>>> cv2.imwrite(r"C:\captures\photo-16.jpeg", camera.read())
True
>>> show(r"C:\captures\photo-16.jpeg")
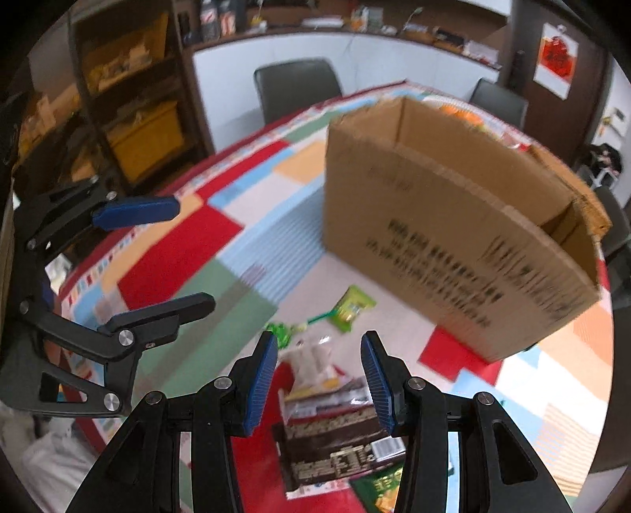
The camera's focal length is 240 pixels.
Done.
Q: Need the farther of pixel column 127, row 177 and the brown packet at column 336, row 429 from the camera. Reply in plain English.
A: Pixel column 127, row 177 is deeper.
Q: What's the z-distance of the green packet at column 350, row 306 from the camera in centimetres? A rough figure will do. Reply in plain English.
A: The camera is 22 cm from the green packet at column 350, row 306.
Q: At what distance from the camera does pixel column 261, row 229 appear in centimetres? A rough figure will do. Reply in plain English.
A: Close to 30 cm.
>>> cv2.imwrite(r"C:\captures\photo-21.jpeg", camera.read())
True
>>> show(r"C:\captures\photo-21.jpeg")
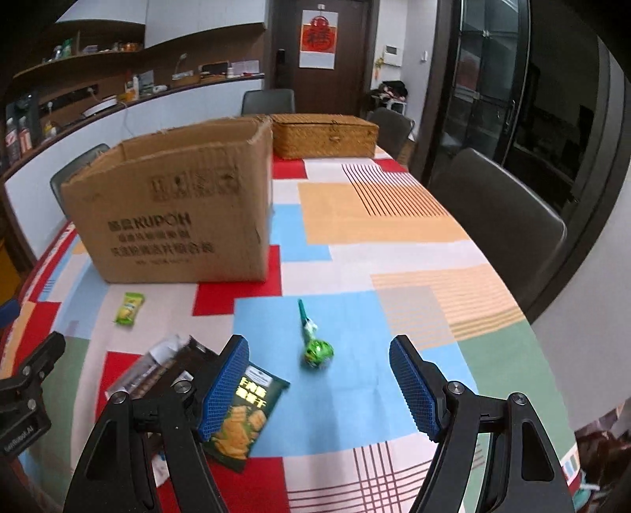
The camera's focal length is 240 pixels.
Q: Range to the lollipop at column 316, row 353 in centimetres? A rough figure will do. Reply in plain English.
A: 18 cm, roughly.
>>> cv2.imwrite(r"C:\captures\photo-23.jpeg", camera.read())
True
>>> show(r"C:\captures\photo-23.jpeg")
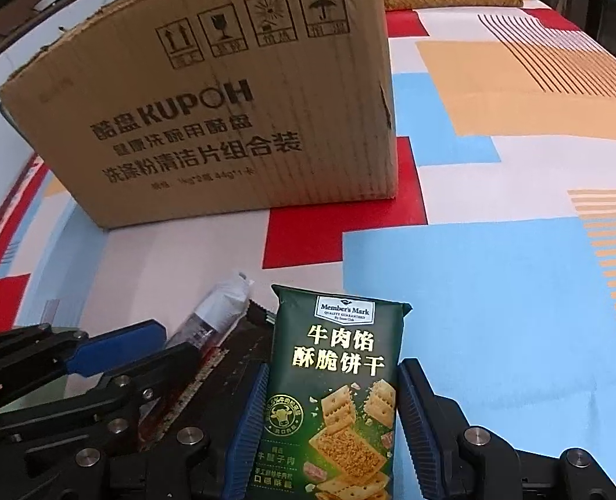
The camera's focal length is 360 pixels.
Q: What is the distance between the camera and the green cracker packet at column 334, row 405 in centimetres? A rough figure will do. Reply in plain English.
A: 11 cm from the camera.
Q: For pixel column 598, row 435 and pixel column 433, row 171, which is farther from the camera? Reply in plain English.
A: Pixel column 433, row 171.
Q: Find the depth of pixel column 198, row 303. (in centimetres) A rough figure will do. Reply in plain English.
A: It's roughly 20 cm from the lens.
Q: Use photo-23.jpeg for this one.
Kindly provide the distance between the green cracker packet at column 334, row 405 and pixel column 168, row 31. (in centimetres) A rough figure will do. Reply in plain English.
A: My estimate is 16 cm.
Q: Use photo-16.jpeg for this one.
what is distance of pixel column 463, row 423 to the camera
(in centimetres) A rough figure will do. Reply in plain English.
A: That's 6 cm.
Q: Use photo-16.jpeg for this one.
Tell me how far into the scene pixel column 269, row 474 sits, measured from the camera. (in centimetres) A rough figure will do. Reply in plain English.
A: Looks like 15 cm.
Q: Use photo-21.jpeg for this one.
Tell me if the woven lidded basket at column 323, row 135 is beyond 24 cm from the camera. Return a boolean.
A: true
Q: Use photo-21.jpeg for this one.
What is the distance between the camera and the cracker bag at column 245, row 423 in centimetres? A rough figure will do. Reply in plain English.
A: Estimated at 15 cm.
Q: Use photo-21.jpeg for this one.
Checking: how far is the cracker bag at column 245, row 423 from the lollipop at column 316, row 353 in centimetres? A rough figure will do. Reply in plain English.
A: I get 8 cm.
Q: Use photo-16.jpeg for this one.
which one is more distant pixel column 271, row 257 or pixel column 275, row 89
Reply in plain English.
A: Looks like pixel column 275, row 89.
